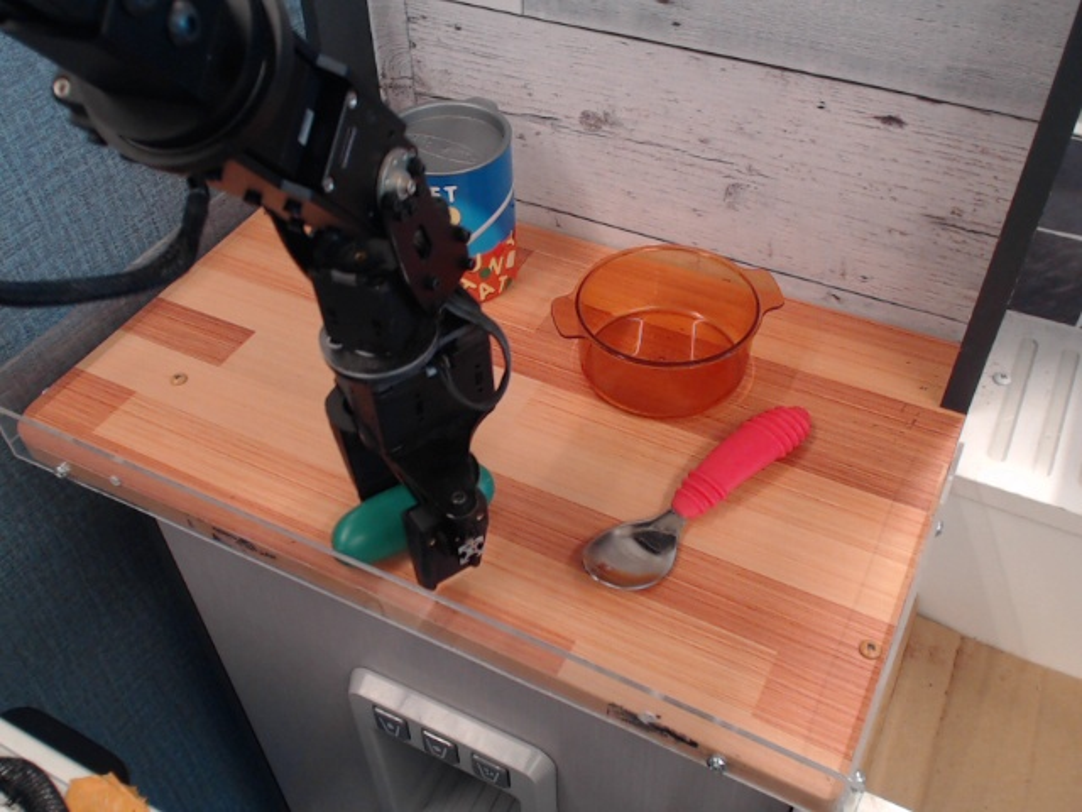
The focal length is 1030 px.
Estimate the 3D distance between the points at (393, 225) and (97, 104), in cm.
9.0
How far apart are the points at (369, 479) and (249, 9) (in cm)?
24.9
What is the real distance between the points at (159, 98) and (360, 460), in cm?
22.6
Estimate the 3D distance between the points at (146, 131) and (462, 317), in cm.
14.7
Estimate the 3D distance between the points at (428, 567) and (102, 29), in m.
0.24
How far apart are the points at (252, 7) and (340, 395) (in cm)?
21.1
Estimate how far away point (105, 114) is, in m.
0.22
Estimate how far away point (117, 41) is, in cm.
18.7
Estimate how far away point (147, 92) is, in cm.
21.2
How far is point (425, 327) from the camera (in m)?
0.34
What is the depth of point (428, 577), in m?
0.39
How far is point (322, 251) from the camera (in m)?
0.32
